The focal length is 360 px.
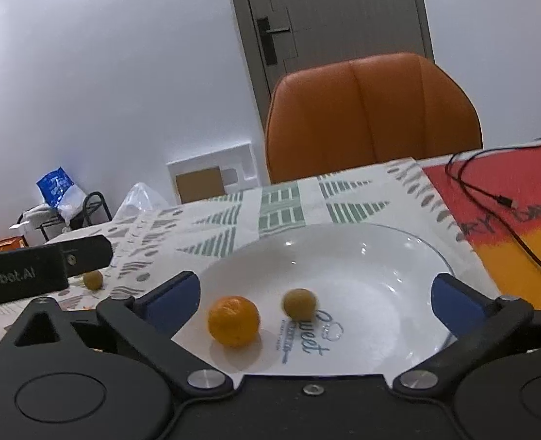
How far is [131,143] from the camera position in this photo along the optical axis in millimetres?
1781

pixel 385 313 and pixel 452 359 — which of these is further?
pixel 385 313

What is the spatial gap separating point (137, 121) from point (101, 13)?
62.0cm

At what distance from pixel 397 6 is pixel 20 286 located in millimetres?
1761

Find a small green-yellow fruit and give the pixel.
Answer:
(92, 279)

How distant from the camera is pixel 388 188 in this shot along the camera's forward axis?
437 mm

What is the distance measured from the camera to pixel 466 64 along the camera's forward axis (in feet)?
3.85

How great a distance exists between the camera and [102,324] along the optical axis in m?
0.08

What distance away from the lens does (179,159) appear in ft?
5.89

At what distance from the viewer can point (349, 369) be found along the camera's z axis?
215 millimetres

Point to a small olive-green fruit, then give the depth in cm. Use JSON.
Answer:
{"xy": [300, 302], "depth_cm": 26.8}

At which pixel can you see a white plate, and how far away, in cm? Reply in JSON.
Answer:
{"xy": [367, 256], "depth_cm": 29.2}

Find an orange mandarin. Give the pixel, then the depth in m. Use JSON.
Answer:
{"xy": [234, 321], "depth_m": 0.249}

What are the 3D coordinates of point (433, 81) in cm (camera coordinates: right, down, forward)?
(35.4, -30.1, 69.5)

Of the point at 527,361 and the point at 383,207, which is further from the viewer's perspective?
the point at 383,207

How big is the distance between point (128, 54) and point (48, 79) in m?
0.56

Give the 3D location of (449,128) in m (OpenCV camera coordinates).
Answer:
(0.380, -0.193, 0.690)

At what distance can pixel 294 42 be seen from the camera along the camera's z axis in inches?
59.66

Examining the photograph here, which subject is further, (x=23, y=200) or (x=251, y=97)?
(x=23, y=200)

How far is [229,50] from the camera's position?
1555 millimetres

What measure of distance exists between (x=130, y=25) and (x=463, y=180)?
172.0 centimetres
